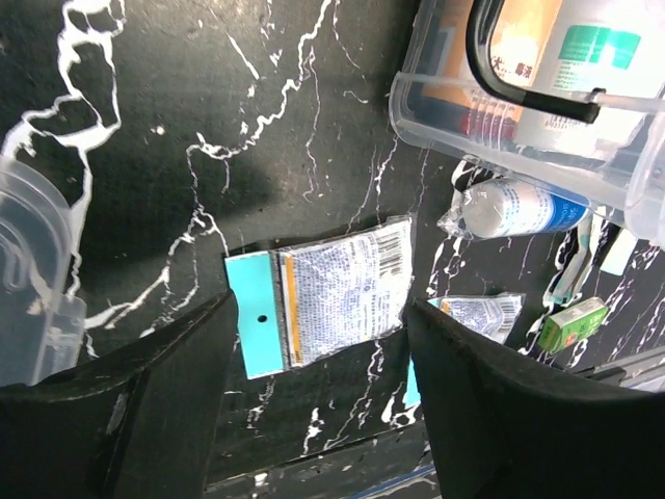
Operator: If the two objects switched spots, which would shift left in the camera's view, the white bottle at <606, 44> or the printed plastic packet at <343, 291>?
Robot: the white bottle
Operator: After a horizontal flip of the image, would the printed plastic packet at <343, 291> sit on the left side of the white bottle at <606, 44>?
Robot: no
